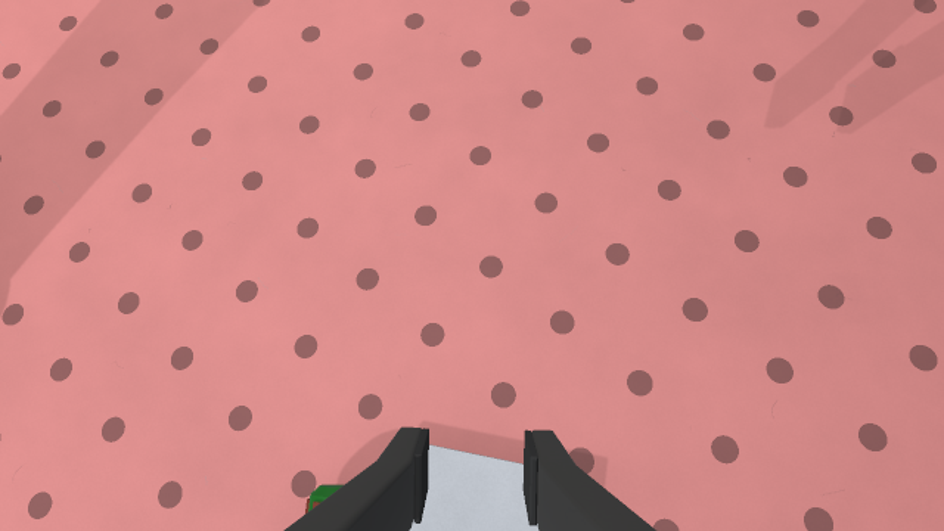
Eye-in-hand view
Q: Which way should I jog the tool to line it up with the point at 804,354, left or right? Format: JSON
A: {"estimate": "right"}
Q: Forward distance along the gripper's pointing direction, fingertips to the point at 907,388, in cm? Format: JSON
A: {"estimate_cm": 9.2}
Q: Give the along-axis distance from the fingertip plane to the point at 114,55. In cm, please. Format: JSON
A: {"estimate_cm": 17.5}
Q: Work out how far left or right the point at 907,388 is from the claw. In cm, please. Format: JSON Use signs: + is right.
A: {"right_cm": 16.8}
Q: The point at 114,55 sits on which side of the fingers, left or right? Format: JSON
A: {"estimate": "left"}
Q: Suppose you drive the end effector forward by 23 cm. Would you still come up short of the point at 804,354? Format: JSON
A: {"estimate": false}
